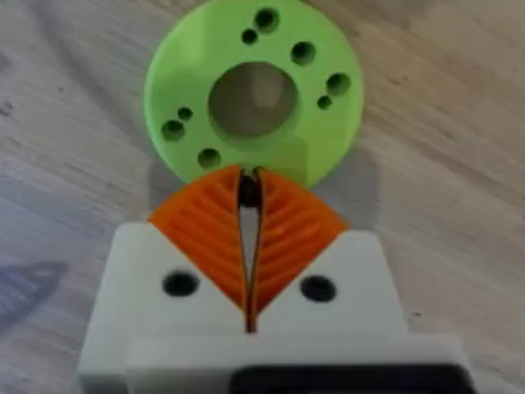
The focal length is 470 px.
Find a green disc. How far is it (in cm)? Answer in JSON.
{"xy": [253, 25], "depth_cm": 17.9}
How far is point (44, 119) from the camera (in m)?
0.207
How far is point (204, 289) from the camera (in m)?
0.133
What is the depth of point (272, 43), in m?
0.181
